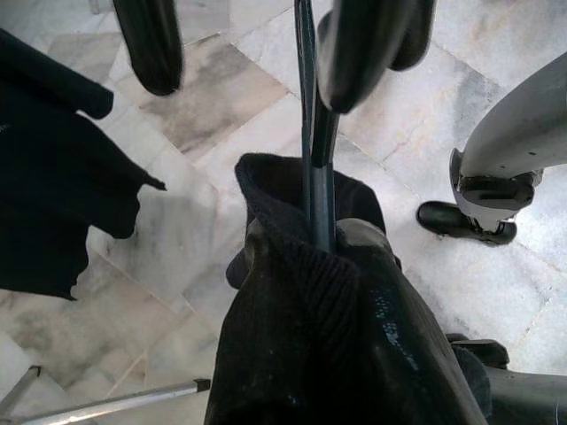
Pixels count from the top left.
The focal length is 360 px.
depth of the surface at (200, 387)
roughly 79.2 centimeters
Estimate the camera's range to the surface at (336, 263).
roughly 6.0 centimeters
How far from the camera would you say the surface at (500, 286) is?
roughly 70.3 centimeters
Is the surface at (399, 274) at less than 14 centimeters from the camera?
yes
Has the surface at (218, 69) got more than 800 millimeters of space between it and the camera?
yes
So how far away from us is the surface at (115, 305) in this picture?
roughly 89.8 centimeters
